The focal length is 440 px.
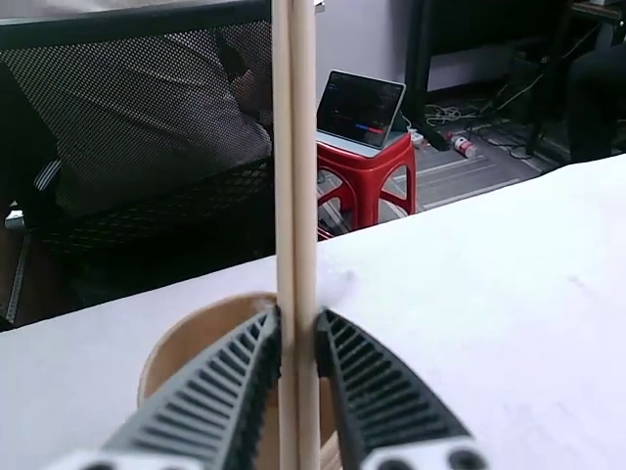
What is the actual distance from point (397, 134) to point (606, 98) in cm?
77.7

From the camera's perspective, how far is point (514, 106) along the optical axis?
2.107 meters

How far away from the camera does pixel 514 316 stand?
39.3cm

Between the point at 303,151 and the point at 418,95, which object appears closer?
the point at 303,151

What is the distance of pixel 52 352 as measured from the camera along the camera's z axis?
390mm

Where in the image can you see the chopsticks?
(293,147)

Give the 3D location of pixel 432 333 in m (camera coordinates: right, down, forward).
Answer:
(0.111, 0.088, 0.385)

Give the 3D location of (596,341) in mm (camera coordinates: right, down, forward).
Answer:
(245, 92, 373)

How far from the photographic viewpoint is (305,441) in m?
0.148

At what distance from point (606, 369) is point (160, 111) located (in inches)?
22.73

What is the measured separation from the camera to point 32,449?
12.62 inches

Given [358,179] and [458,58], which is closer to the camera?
[358,179]

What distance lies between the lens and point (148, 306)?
42.4 cm

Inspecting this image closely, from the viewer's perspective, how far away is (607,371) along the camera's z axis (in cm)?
35.3

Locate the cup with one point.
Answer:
[191, 337]

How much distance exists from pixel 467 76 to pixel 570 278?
211.5cm

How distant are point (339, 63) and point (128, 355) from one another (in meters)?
1.948

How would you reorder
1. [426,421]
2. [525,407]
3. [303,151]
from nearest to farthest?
[426,421] < [303,151] < [525,407]

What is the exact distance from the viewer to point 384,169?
126.8cm
